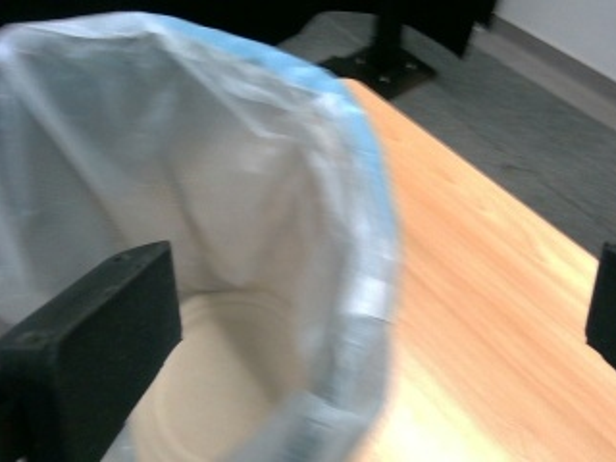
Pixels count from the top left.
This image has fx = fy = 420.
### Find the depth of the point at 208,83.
8.3 inches.

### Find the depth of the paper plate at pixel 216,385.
14.5 inches.

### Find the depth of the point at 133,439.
13.8 inches.

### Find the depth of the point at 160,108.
9.5 inches.

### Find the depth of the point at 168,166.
10.8 inches.

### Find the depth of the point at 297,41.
68.7 inches.

